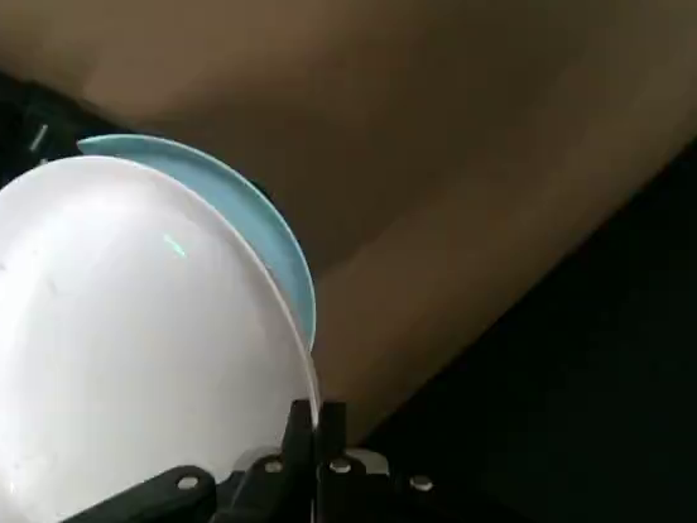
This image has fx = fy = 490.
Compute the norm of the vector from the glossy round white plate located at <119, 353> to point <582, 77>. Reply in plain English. The actual distance between the glossy round white plate located at <119, 353> and point <582, 77> is close to 0.423 m.
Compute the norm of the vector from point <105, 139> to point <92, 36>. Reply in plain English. The actual distance between point <105, 139> and point <92, 36> is close to 0.050 m.
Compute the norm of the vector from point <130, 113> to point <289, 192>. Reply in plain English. The actual distance between point <130, 113> and point <289, 192> is close to 0.124 m.
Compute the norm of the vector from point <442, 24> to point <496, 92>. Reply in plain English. The actual distance between point <442, 24> and point <496, 92> is close to 0.089 m.
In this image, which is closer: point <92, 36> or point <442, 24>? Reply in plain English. Between point <92, 36> and point <442, 24>, the one closer to the camera is point <92, 36>.
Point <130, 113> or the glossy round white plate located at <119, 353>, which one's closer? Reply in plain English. In this photo, of the glossy round white plate located at <119, 353> and point <130, 113>, the one closer to the camera is the glossy round white plate located at <119, 353>.
